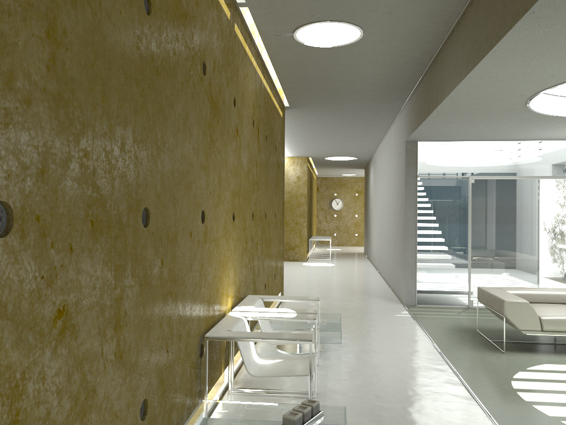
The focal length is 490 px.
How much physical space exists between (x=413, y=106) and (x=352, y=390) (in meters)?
4.59

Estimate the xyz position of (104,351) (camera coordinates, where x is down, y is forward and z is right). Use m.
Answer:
(0.54, 1.90, -0.69)

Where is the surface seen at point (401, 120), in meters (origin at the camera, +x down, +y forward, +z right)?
(-1.60, 8.59, 2.08)

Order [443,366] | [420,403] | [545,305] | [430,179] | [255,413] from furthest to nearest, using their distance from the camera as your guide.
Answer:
1. [430,179]
2. [545,305]
3. [443,366]
4. [420,403]
5. [255,413]

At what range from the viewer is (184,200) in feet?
9.45

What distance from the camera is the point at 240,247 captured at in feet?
15.1

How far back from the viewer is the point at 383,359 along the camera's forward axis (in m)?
5.01

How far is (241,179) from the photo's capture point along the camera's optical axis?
4618mm

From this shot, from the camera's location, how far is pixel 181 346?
2.84 m

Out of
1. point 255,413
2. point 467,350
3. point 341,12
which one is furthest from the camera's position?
point 467,350

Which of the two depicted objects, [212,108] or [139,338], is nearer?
[139,338]

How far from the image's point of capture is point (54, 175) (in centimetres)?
155

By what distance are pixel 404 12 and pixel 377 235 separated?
363 inches

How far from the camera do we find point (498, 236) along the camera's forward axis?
310 inches

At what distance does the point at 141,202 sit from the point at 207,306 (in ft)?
4.52

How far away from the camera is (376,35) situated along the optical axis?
196 inches

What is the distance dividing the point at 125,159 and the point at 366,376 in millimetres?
3282

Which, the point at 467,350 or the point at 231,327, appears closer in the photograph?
the point at 231,327

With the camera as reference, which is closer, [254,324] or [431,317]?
[254,324]

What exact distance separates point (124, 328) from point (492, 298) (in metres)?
4.73

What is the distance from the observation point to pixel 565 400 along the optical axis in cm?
393

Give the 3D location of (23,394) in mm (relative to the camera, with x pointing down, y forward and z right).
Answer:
(521, 1402, -742)

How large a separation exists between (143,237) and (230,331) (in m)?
1.33
